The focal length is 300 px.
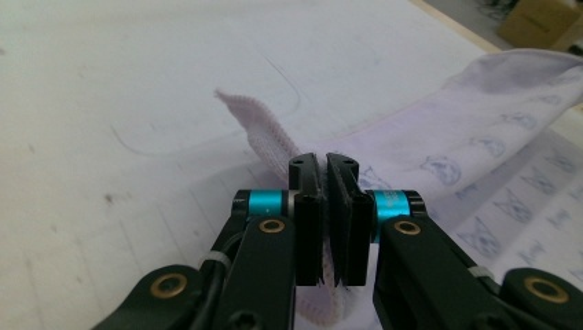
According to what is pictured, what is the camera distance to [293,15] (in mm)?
353

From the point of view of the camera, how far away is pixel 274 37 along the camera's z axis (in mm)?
310

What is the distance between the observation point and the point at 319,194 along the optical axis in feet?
0.271

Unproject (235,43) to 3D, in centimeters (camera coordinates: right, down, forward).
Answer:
(-5.4, -11.8, 28.8)

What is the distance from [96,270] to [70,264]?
0.039ft

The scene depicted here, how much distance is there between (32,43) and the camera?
0.225m

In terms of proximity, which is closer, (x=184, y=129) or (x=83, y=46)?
(x=184, y=129)

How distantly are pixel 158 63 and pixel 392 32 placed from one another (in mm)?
296

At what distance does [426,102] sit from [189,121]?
216mm

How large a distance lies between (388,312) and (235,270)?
38mm

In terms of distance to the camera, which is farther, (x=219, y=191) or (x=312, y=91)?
(x=312, y=91)

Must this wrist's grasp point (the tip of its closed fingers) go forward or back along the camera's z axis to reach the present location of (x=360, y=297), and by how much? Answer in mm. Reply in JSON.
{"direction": "forward", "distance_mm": 46}

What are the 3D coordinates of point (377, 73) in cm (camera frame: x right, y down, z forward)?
(9.0, -9.6, 31.3)

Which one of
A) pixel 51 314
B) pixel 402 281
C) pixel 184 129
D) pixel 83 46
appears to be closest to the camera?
pixel 402 281

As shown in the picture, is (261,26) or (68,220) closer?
(68,220)

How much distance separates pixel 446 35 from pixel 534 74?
18.6 centimetres

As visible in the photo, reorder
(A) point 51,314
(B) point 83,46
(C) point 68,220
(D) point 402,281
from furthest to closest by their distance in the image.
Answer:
(B) point 83,46 → (C) point 68,220 → (A) point 51,314 → (D) point 402,281

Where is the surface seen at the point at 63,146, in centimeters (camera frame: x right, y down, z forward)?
(-13.6, -1.1, 17.7)

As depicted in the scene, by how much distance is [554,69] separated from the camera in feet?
0.887

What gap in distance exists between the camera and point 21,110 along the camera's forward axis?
18.6 cm

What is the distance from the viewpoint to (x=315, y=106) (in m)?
0.254

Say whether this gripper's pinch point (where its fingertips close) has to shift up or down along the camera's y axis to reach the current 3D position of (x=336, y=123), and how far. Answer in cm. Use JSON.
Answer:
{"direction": "up", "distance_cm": 4.2}

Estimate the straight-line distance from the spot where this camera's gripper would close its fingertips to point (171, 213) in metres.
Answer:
0.095

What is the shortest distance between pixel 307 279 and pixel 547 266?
0.214m

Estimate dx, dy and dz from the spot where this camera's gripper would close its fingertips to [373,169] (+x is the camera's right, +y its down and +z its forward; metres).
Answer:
(0.046, -0.004, 0.092)

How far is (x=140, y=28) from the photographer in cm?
26.8

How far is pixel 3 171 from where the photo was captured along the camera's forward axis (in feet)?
0.523
